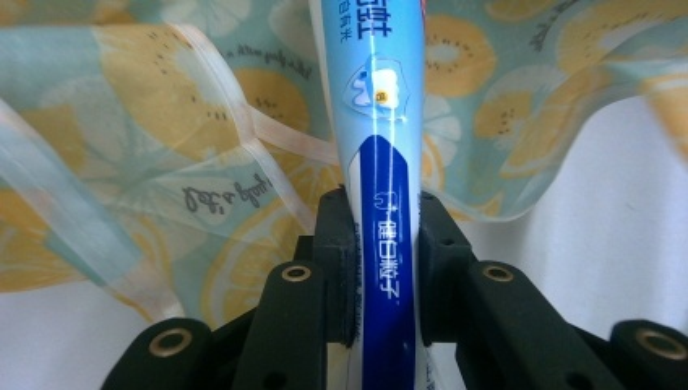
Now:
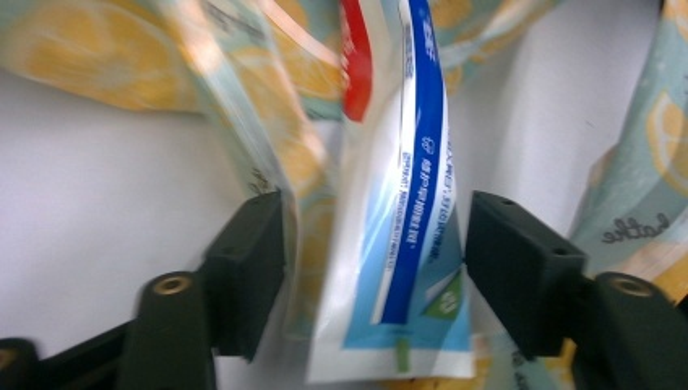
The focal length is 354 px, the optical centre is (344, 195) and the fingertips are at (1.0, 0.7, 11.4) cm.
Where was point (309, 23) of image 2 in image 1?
[314, 124]
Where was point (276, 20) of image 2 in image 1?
[271, 139]
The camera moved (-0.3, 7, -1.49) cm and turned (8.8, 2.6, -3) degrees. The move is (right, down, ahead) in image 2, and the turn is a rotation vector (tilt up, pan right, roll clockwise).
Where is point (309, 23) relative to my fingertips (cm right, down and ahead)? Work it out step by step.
Match in image 1: (314, 124)
Lens distortion: small
Corrected for the turn = (314, 124) rotated by (-8.8, -2.6, 3) degrees = (301, 177)
Parallax in y = 177 - 23 = 154 px
Pixels from centre = 177 - 195 = -18 px
Depth = (focal length * move down - pixels from centre * move ahead) / parallax = (354 * 7 - (-18) * (-1.49)) / 154 = (2478 - 26.82) / 154 = 2451.18 / 154 = 15.9 cm
Right of the camera = (x - centre x) * depth / focal length = (309 - 344) * 15.9 / 354 = -1.6 cm
Down from the camera = (y - centre y) * depth / focal length = (23 - 195) * 15.9 / 354 = -7.7 cm
From the fingertips = (right, down, depth) - fingertips = (-1.6, -7.7, 15.9) - (1.0, 0.7, 11.4) = (-2.6, -8.4, 4.5) cm
Between the fingers? no
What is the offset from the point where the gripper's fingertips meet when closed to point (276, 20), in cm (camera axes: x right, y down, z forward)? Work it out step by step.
Match in image 1: (271, 139)
Lens distortion: small
Corrected for the turn = (271, 139) rotated by (-8.8, -2.6, 3) degrees = (257, 189)
Parallax in y = 189 - 20 = 169 px
Pixels from centre = 189 - 195 = -6 px
Depth = (focal length * move down - pixels from centre * move ahead) / parallax = (354 * 7 - (-6) * (-1.49)) / 169 = (2478 - 8.94) / 169 = 2469.06 / 169 = 14.6 cm
Right of the camera = (x - centre x) * depth / focal length = (276 - 344) * 14.6 / 354 = -2.8 cm
Down from the camera = (y - centre y) * depth / focal length = (20 - 195) * 14.6 / 354 = -7.2 cm
From the fingertips = (right, down, depth) - fingertips = (-2.8, -7.2, 14.6) - (1.0, 0.7, 11.4) = (-3.8, -7.9, 3.2) cm
Between the fingers? no
